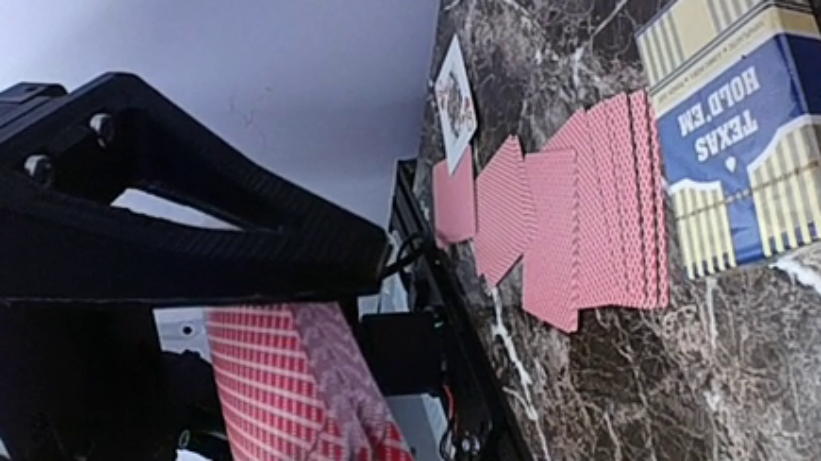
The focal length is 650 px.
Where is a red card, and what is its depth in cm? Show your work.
Location: (504, 195)
Opposite edges: (504, 142), (504, 274)
Size in pixels = 274 - 142 = 132 px
Real size ≈ 8.0 cm
Depth = focal length × real size / size in pixels = 650 × 8.0 / 132 = 39.4 cm
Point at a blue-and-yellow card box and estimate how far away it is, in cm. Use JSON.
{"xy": [763, 182], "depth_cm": 15.8}
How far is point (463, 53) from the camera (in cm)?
45.8
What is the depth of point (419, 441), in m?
0.527
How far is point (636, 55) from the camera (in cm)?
25.0
